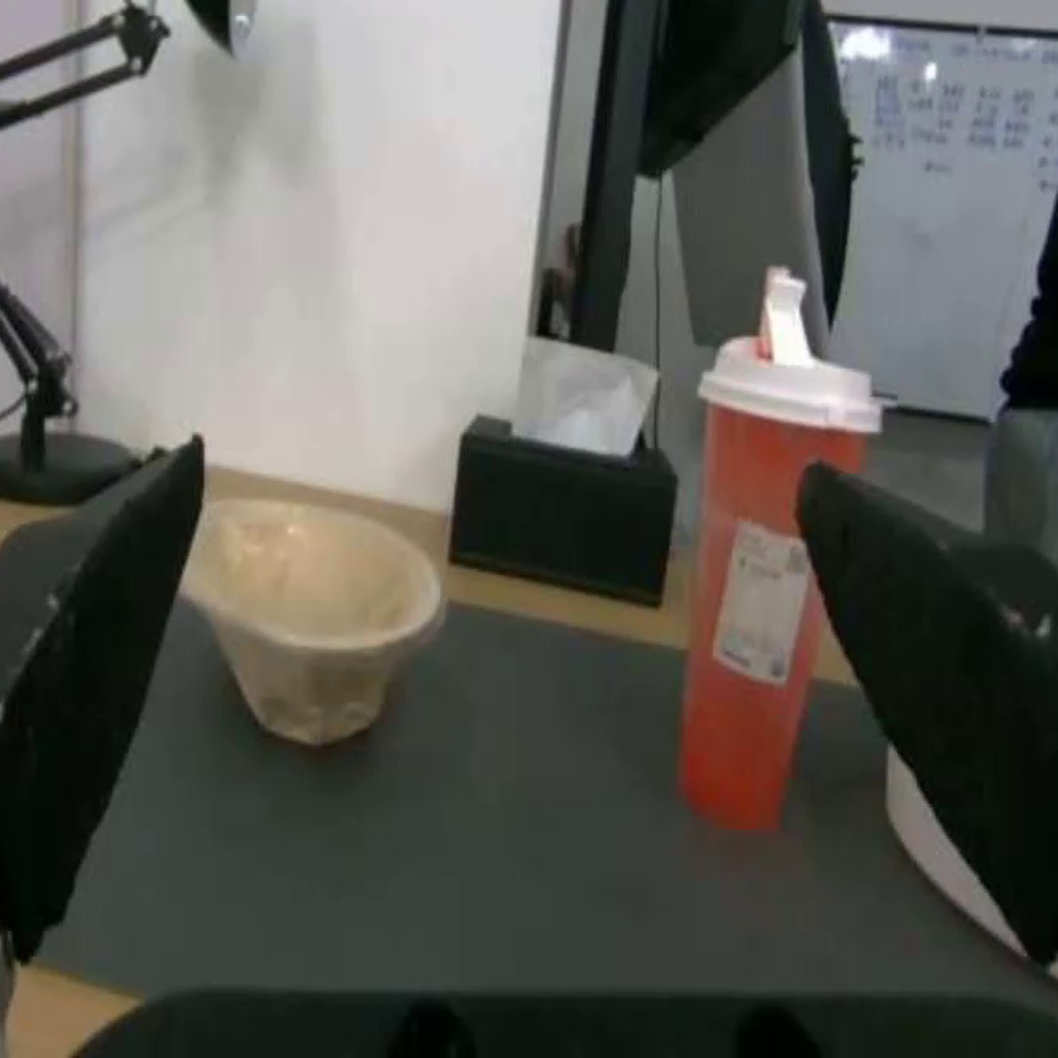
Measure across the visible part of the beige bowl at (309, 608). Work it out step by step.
Physical size ≈ 14.5 cm
Edges: (274, 733), (337, 511)
Size in pixels = √((337 - 274)² + (733 - 511)²) = 231 px
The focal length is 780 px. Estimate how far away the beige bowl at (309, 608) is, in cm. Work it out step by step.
Depth = focal length · physical size / size in pixels = 780 · 14.5 / 231 = 49.0 cm
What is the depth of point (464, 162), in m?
0.83
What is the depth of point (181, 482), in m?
0.12
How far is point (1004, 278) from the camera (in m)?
2.47
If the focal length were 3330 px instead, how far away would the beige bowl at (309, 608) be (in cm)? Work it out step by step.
Depth = focal length · physical size / size in pixels = 3330 · 14.5 / 231 = 209.0 cm
